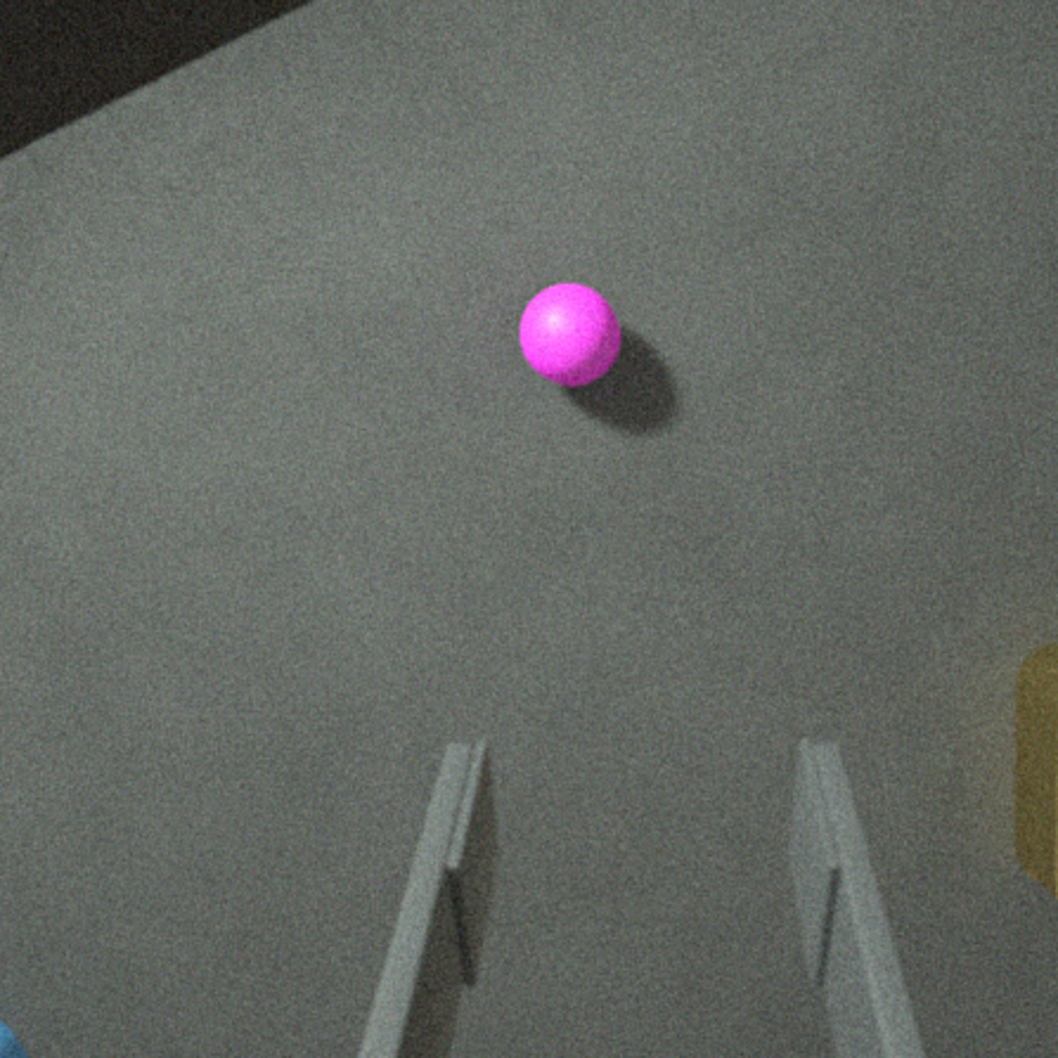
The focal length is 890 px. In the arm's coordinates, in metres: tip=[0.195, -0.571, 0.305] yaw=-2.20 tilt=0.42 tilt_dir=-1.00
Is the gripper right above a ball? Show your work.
Ball: at (571, 334)
Going straight down, the gripper lands at: (543, 541)
Error right in the image ≈ 0.011 m
Error up in the image ≈ 0.091 m
Image right, in the arm's axes = (cos(yaw), sin(yaw)) = (cos(-2.20), sin(-2.20)) = (-0.589, -0.808)
Image up, in the arm's axes = (-sin(yaw), cos(yaw)) = (0.808, -0.589)
Move = error right · image right + error up · image up = 0.011 · (-0.589, -0.808) + 0.091 · (0.808, -0.589) = (0.067, -0.062) m
Goal = tip + move = (0.195, -0.571) + (0.067, -0.062) = (0.262, -0.633) m
Distance to move = √(0.067² + (-0.062)²) = 0.091 m
Lined up (within 0.02 m)? 0.091 ≥ 0.02, so no
